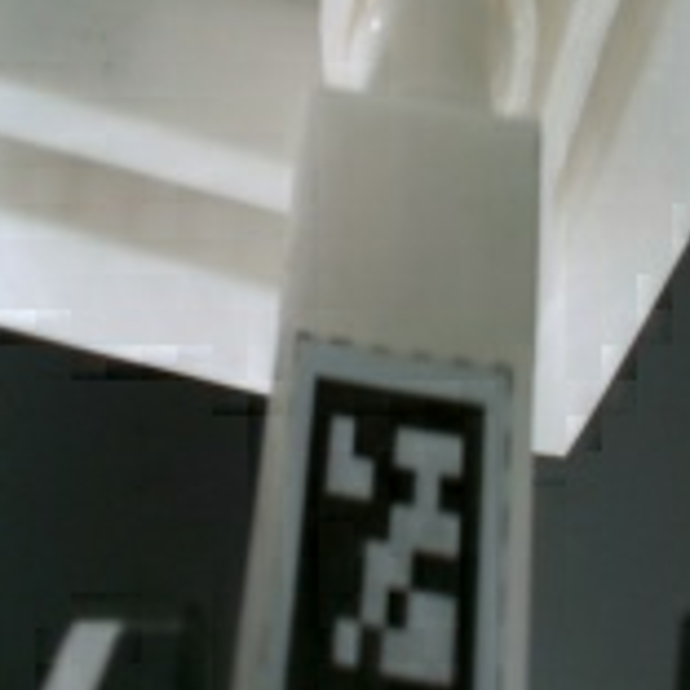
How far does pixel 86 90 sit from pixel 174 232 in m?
0.021

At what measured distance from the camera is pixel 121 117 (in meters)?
0.120

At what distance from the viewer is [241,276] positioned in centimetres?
13.3

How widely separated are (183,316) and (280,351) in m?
0.063

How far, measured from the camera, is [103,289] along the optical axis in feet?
0.447

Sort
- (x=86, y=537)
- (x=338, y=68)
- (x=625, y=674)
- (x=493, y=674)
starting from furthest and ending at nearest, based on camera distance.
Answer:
(x=625, y=674), (x=86, y=537), (x=338, y=68), (x=493, y=674)

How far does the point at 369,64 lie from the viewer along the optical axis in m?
0.098

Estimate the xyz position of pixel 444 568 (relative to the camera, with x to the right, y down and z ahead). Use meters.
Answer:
(0.011, 0.013, 0.074)

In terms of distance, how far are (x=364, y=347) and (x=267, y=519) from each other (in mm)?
15

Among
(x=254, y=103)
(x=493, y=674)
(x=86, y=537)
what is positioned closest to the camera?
(x=493, y=674)

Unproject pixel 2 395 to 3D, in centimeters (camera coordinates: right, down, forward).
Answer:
(-9.5, 0.8, 20.4)

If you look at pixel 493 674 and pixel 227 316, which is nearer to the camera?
pixel 493 674

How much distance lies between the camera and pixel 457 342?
7.8cm

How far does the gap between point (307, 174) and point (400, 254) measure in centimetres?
1.3

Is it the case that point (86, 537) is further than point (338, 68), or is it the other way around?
point (86, 537)

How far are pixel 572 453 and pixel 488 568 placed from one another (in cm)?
14.4

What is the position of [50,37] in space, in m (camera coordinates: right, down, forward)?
(-0.049, -0.029, 0.121)

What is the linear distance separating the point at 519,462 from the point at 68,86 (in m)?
0.084

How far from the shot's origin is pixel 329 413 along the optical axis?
7.8 centimetres

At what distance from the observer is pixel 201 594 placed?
10.22 inches

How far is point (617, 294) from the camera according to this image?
0.130m

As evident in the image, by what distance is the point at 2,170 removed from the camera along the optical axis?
128 mm
